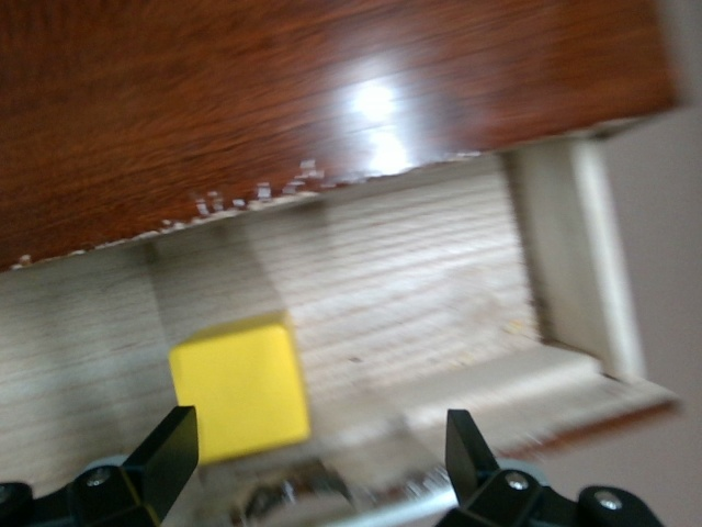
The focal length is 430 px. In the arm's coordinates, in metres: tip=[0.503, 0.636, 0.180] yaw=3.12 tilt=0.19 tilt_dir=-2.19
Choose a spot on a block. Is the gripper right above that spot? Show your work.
Block: at (239, 387)
Where the gripper would land: (320, 382)
Error right in the picture ≈ -0.032 m
Error up in the picture ≈ 0.013 m
Picture right, in the arm's axes = (cos(yaw), sin(yaw)) = (cos(3.12), sin(3.12)) = (-1.000, 0.022)
Picture up, in the arm's axes = (-sin(yaw), cos(yaw)) = (-0.022, -1.000)
Move = error right · picture right + error up · picture up = -0.032 · (-1.000, 0.022) + 0.013 · (-0.022, -1.000) = (0.032, -0.014) m
Target = tip + move = (0.503, 0.636) + (0.032, -0.014) = (0.535, 0.622) m
Length of the move = √(0.032² + (-0.014)²) = 0.035 m
Lined up (within 0.02 m)? 0.035 ≥ 0.02, so no
